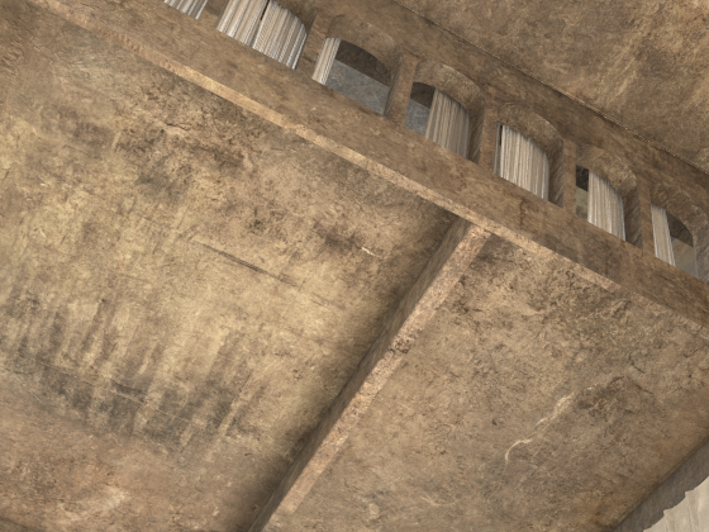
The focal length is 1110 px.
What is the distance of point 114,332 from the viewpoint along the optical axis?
11586 millimetres

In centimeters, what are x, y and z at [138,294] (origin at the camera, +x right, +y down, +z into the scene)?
(-211, 30, 1122)

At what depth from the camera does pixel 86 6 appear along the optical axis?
8915 millimetres

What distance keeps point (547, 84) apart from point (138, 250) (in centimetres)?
444

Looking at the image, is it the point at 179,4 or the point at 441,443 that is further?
the point at 441,443

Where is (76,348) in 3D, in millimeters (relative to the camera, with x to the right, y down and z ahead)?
(-2869, 877, 11805)

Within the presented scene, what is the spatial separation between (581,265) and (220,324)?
12.4ft

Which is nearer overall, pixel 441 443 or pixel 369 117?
pixel 369 117

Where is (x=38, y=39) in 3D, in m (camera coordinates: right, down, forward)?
(-2.56, -1.82, 9.68)

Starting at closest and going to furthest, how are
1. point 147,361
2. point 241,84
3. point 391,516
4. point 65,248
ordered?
point 241,84, point 65,248, point 147,361, point 391,516

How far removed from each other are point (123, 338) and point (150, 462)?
1.88 m

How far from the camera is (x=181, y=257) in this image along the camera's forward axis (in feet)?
35.6

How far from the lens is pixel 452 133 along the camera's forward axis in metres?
10.8

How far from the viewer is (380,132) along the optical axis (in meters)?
9.55

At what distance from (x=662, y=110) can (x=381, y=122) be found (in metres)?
3.55

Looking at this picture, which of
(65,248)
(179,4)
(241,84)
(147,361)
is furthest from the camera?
(147,361)

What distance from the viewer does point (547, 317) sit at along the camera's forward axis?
1065 cm

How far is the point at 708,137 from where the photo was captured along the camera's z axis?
11.7 meters

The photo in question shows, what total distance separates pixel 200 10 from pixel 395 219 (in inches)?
97.4

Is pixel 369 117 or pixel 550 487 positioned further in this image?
pixel 550 487

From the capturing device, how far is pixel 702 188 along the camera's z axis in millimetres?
11639

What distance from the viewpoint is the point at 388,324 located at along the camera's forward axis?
1086 cm

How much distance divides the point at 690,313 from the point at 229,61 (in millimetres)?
4494
